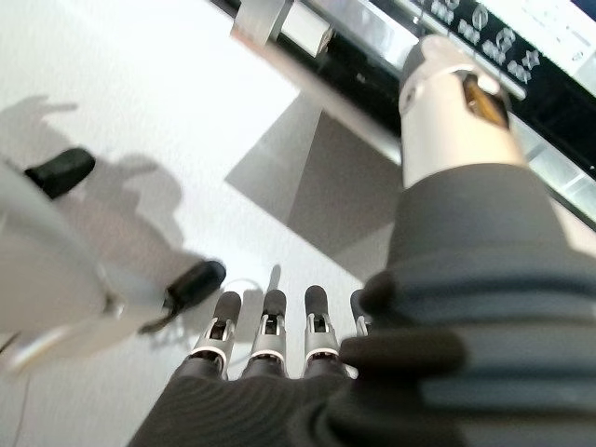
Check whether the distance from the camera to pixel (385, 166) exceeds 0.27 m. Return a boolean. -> true
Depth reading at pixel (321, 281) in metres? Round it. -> 0.60 m
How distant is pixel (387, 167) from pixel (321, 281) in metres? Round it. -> 0.30 m
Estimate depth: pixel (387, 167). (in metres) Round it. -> 0.66 m
